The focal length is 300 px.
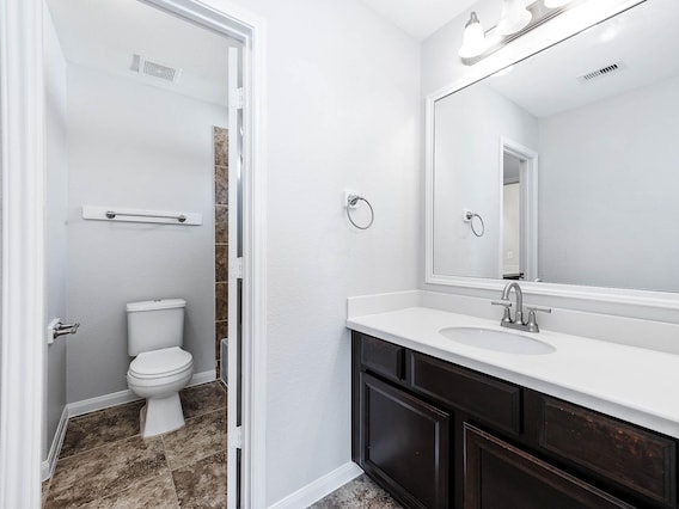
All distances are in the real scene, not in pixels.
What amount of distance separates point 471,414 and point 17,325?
138cm

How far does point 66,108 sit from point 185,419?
2.29 metres

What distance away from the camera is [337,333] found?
60.0 inches

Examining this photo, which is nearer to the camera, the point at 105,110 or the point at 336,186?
the point at 336,186

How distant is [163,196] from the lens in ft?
8.15

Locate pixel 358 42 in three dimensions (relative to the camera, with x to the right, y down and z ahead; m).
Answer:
(0.10, -1.11, 1.59)

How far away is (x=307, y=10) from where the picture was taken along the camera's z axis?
1.41m

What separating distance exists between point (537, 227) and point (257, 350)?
1.39 metres

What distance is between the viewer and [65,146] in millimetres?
2094

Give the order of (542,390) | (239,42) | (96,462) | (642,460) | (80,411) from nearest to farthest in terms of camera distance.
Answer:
(642,460) → (542,390) → (239,42) → (96,462) → (80,411)

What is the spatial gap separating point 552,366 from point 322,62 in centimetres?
155

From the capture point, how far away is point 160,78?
2351mm

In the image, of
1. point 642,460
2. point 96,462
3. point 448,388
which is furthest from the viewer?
point 96,462

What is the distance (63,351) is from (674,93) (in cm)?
337

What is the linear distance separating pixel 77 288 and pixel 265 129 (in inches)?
76.1

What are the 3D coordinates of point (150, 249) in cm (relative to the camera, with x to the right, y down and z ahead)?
(-149, -4, 245)

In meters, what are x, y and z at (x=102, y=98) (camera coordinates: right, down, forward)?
(-1.72, -1.13, 2.26)

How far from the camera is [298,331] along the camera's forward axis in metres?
1.39

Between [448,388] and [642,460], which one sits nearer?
[642,460]

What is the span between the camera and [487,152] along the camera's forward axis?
163cm

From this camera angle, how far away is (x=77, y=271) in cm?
218

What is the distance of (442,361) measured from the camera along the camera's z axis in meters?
1.10

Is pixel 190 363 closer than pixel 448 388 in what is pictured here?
No
